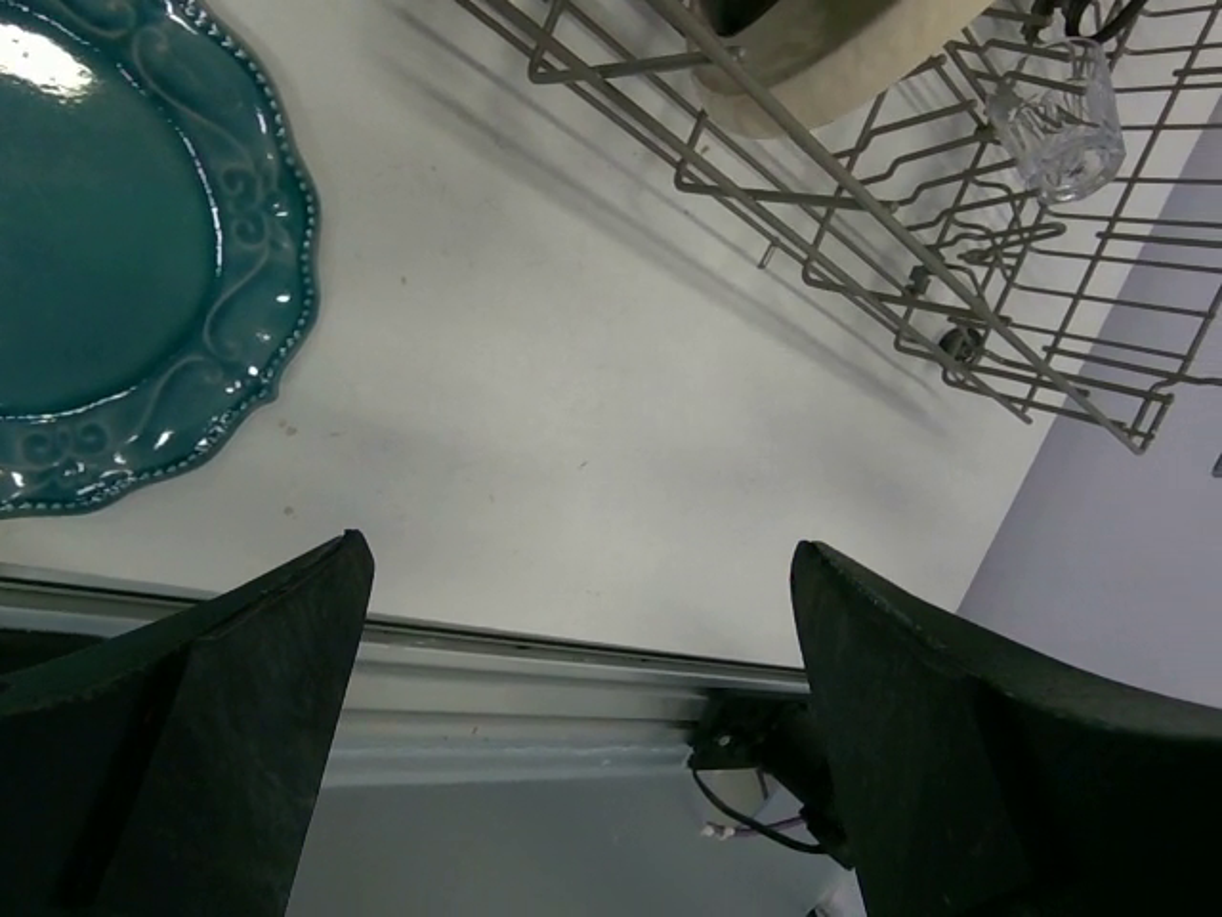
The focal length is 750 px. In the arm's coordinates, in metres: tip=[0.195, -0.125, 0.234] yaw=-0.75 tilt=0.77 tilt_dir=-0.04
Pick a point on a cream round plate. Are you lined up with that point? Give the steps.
Cream round plate: pixel (825, 56)
Where the gripper would land if lowered vertically: (298, 343)
Offset right in the image ~ 0.116 m
Offset up in the image ~ 0.098 m
Image right, in the arm's axes = (cos(yaw), sin(yaw)) = (cos(-0.75), sin(-0.75)) = (0.732, -0.682)
Image up, in the arm's axes = (-sin(yaw), cos(yaw)) = (0.682, 0.732)
Move = offset right * image right + offset up * image up = 0.116 * (0.732, -0.682) + 0.098 * (0.682, 0.732) = (0.152, -0.007) m
Target = tip + move = (0.195, -0.125) + (0.152, -0.007) = (0.347, -0.132) m
Length of the move = sqrt(0.152**2 + (-0.007)**2) = 0.152 m
Lined up (within 0.02 m)? 0.152 >= 0.02, so no
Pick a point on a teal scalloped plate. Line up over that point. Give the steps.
Teal scalloped plate: pixel (159, 211)
Where the gripper would land if lowered vertically: (298, 343)
Offset right in the image ~ -0.037 m
Offset up in the image ~ 0.052 m
Image right, in the arm's axes = (cos(yaw), sin(yaw)) = (cos(-0.75), sin(-0.75)) = (0.732, -0.682)
Image up, in the arm's axes = (-sin(yaw), cos(yaw)) = (0.682, 0.732)
Move = offset right * image right + offset up * image up = -0.037 * (0.732, -0.682) + 0.052 * (0.682, 0.732) = (0.008, 0.063) m
Target = tip + move = (0.195, -0.125) + (0.008, 0.063) = (0.203, -0.062) m
Length of the move = sqrt(0.008**2 + 0.063**2) = 0.064 m
Lined up before the move (within 0.02 m)? 0.064 >= 0.02, so no
